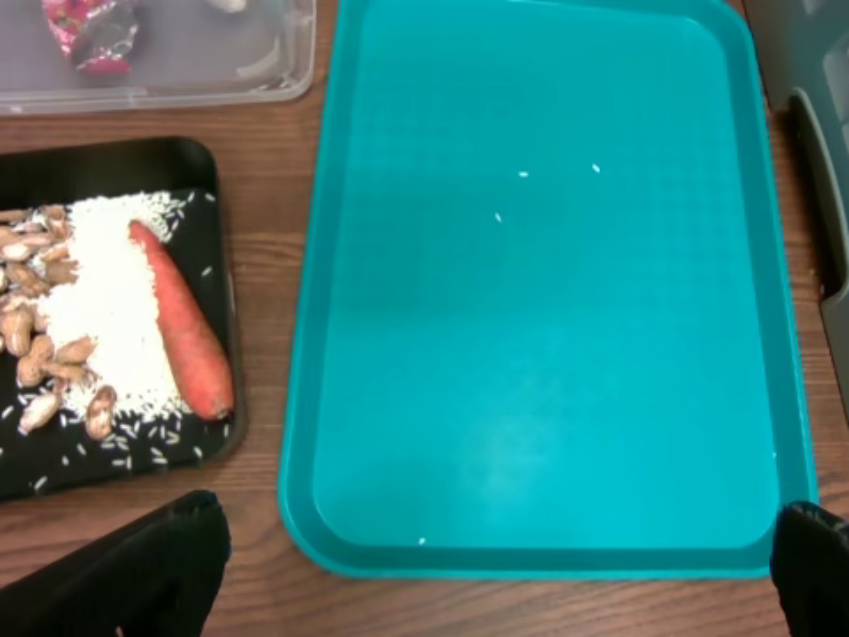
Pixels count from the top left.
The black tray near (x=62, y=176): how do the jaws need to move on all three axes to get there in m? Reply in plain English. Go 0.251 meters to the left, 0.003 meters up and 0.257 meters forward.
By how much should the gripper move forward to bring its tips level with the carrot near (x=200, y=363) in m? Reply in plain English. The carrot near (x=200, y=363): 0.188 meters.
The gripper needs to line up with the carrot near (x=200, y=363); what side-to-side move does that take in m? Reply in plain English. That's 0.158 meters to the left.
